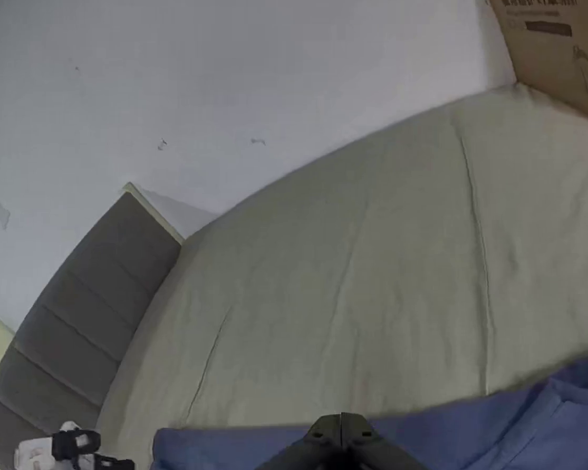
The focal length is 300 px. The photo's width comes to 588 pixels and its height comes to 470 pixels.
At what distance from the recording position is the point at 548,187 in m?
0.36

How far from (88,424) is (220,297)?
61.1cm

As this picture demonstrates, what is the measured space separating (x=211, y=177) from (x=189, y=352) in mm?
772

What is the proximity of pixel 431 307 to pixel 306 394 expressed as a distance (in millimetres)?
196

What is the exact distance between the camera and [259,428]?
0.34 m

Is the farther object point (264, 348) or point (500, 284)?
point (264, 348)

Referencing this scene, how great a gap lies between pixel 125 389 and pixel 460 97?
1.37 metres

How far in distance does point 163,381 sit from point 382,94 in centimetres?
103.7

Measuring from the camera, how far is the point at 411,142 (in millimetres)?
754

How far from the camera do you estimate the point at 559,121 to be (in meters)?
0.47

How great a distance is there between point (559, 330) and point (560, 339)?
0.42 inches

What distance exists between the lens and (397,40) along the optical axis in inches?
31.60

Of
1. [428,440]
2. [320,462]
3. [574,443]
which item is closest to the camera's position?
[320,462]

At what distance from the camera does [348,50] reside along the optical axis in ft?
2.79

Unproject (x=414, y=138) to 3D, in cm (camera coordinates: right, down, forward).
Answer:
(31.6, -27.4, 75.4)

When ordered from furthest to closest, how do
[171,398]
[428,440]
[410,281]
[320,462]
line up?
[171,398], [410,281], [428,440], [320,462]

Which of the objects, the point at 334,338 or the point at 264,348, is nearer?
the point at 334,338

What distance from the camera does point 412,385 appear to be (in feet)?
0.89

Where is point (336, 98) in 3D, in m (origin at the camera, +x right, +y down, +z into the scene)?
(0.127, -0.465, 0.953)

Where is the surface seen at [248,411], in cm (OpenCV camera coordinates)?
(-7.3, 24.8, 37.6)

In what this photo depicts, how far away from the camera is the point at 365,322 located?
1.244 ft

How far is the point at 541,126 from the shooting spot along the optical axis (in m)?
0.49

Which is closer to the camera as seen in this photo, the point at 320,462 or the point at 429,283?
the point at 320,462
